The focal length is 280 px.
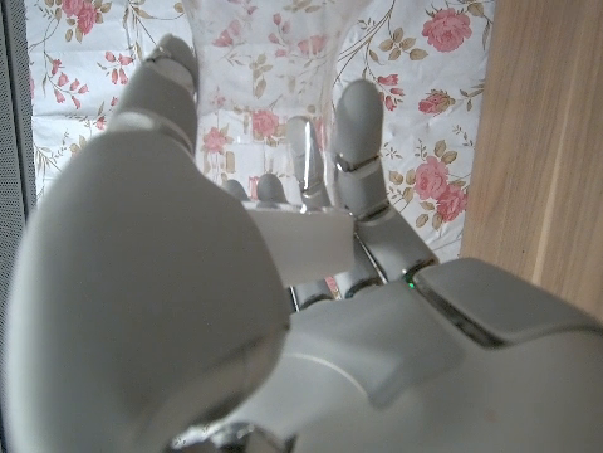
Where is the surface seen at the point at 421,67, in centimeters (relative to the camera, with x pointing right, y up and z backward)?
(18.4, 22.8, -46.1)

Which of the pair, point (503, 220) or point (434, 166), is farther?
point (434, 166)

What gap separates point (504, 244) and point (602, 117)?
6.04 inches

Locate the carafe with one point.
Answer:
(283, 101)

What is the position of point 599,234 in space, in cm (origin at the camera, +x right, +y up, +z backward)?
(24.0, -0.6, -25.0)

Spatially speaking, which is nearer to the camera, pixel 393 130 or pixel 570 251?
pixel 570 251

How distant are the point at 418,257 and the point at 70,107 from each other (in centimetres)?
71.4

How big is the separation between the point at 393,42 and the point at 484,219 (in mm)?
287

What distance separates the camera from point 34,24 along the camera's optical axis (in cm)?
52.8

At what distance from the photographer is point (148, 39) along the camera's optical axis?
50.9 centimetres

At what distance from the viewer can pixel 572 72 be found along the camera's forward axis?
0.291 m

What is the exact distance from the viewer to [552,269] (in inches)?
11.60

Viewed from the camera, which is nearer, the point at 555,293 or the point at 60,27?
the point at 555,293

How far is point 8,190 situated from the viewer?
104.7 cm

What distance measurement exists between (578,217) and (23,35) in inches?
69.52

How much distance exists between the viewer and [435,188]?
1.551 ft

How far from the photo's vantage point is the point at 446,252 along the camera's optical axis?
48.2 cm

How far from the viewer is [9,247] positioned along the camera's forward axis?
1.055m
